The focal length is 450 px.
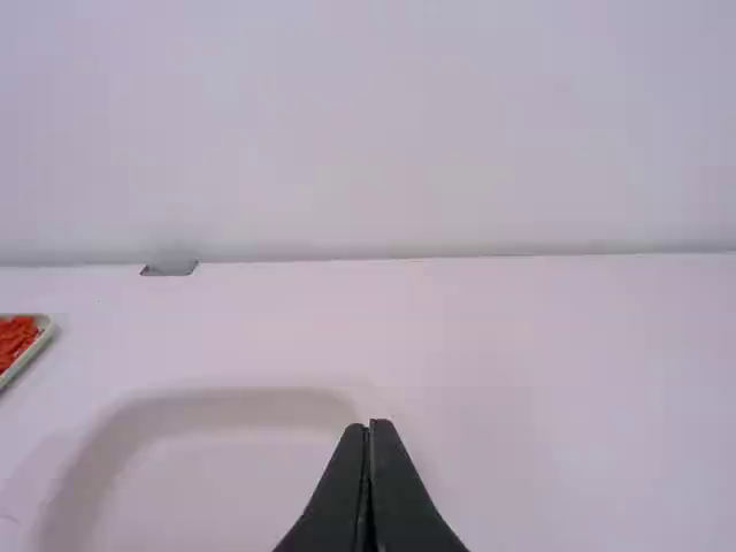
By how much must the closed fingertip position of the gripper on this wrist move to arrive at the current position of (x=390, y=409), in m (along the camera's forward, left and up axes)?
(0.263, -0.016, -0.067)

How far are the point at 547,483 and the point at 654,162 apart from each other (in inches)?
16.92

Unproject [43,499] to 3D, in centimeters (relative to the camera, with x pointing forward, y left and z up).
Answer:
(25.1, 18.3, -12.2)

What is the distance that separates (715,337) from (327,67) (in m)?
0.48

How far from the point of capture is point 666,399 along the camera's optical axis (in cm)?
36.3

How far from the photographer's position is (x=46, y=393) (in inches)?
14.87

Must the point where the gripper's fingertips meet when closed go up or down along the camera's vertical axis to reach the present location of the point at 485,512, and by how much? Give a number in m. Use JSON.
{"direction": "down", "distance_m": 0.111}

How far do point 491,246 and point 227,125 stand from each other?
356 millimetres

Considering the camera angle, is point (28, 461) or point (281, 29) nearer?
point (28, 461)

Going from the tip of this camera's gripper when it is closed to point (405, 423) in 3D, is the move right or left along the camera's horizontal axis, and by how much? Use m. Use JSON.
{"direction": "right", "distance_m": 0.027}

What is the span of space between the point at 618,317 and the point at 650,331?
3.2cm

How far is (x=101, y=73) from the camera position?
0.48m

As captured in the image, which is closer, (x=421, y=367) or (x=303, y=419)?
(x=303, y=419)

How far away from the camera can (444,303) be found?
1.603ft

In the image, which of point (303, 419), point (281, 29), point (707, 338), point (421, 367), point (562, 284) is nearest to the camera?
point (303, 419)

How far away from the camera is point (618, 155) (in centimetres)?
53.3

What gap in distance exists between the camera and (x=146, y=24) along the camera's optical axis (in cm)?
46.4

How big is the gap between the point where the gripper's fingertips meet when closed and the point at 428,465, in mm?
241

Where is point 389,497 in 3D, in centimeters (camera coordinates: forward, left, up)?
(6.3, -0.3, -3.0)

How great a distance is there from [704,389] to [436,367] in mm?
223

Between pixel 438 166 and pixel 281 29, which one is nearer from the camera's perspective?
pixel 281 29

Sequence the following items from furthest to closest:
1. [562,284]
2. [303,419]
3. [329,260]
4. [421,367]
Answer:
[329,260] > [562,284] > [421,367] > [303,419]

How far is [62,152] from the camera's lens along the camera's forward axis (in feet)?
1.73

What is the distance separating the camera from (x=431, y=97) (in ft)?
1.64

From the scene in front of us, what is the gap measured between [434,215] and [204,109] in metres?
0.30

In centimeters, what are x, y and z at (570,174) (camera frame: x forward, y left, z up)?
(54.4, -24.4, 13.0)

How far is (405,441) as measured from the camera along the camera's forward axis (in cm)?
33.1
